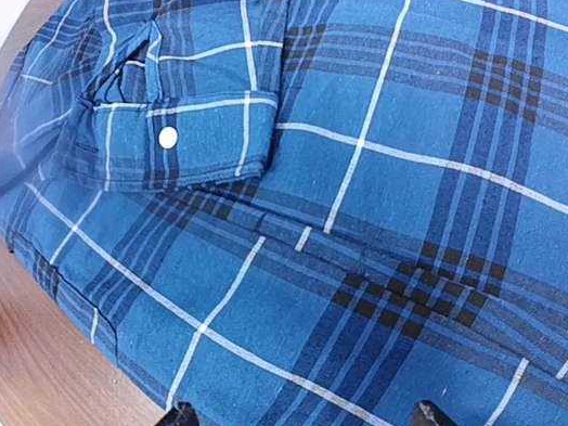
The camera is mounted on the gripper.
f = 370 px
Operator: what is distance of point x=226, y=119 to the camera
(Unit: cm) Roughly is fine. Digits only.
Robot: 20
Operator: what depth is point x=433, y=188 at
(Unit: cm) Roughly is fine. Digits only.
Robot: 15
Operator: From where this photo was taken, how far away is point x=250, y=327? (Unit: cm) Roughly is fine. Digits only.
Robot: 15
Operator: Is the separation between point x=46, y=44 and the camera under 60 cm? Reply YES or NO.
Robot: YES
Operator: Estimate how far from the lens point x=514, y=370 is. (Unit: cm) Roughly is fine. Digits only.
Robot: 11
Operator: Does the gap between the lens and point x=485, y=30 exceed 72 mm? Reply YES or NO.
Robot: YES
